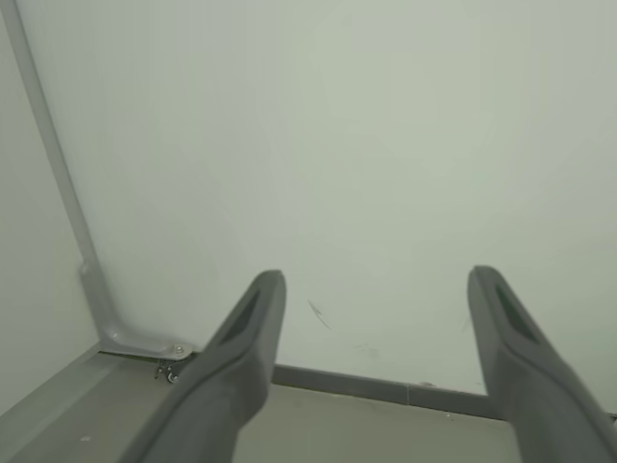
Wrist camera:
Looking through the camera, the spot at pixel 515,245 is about 647mm away.
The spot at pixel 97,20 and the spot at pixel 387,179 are 527mm apart.
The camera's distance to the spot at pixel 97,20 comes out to 817mm.
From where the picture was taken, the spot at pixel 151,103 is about 826mm away.
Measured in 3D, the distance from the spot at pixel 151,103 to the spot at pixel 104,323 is 473mm.
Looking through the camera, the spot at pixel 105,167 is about 917mm away.
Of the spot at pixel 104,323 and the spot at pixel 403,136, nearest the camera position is the spot at pixel 403,136.
